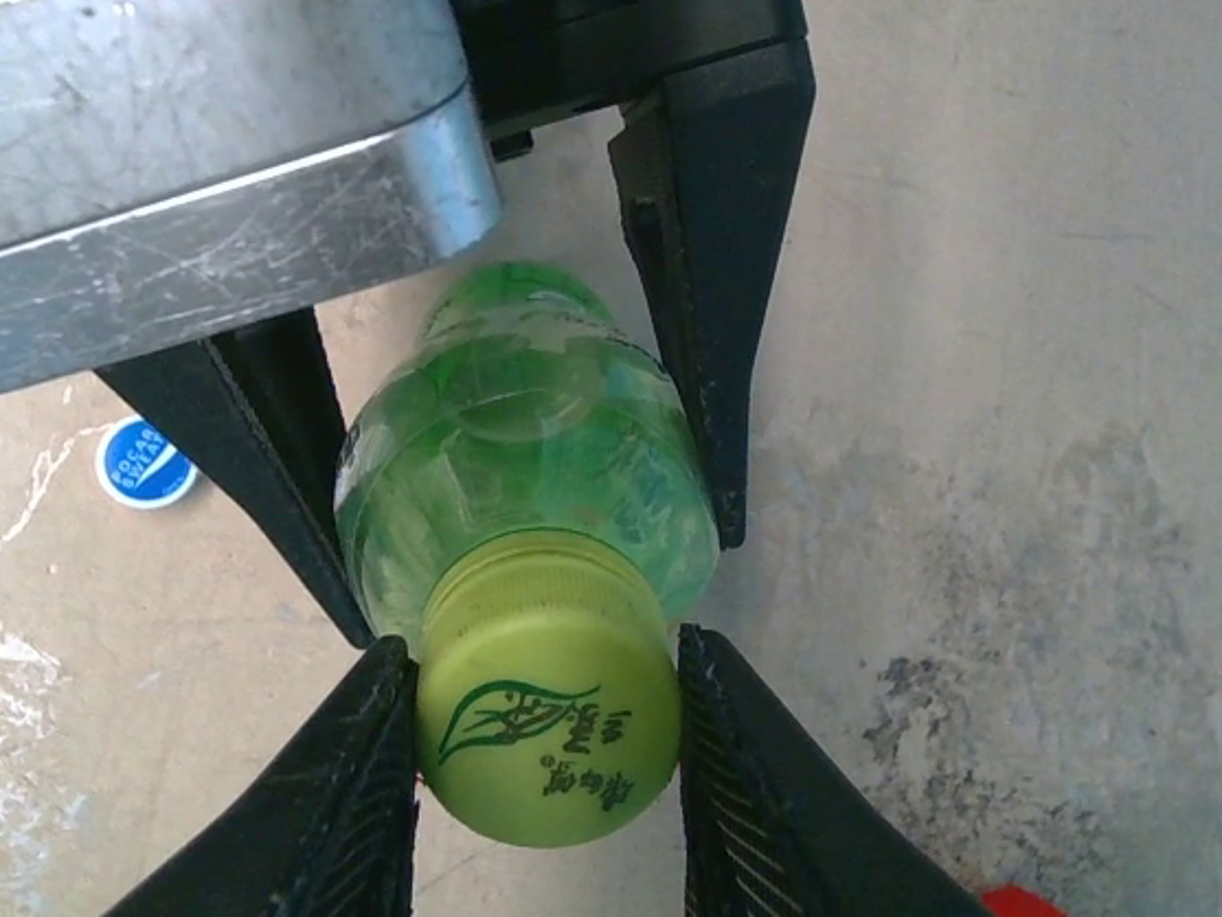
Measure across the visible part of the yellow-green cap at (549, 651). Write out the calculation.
Real size ~ 3.4 cm
Endpoints: (549, 531), (549, 845)
Size in pixels = 845 - 531 = 314 px
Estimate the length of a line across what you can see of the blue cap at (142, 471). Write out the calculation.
Real size ~ 2.8 cm
Endpoints: (105, 437), (174, 501)
Size in pixels = sqrt((174 - 105)**2 + (501 - 437)**2) = 94 px
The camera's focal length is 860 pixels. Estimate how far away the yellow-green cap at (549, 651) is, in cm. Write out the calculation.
Distance from the camera = focal length * real size / size in pixels = 860 * 3.4 / 314 = 9.3 cm
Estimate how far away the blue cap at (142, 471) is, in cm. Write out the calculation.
Distance from the camera = focal length * real size / size in pixels = 860 * 2.8 / 94 = 25.6 cm
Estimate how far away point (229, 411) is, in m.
0.119
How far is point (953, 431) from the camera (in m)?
0.384
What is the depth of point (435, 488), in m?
0.124
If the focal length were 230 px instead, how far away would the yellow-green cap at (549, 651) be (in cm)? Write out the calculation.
Distance from the camera = focal length * real size / size in pixels = 230 * 3.4 / 314 = 2.5 cm
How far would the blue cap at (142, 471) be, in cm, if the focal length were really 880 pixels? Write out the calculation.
Distance from the camera = focal length * real size / size in pixels = 880 * 2.8 / 94 = 26.2 cm
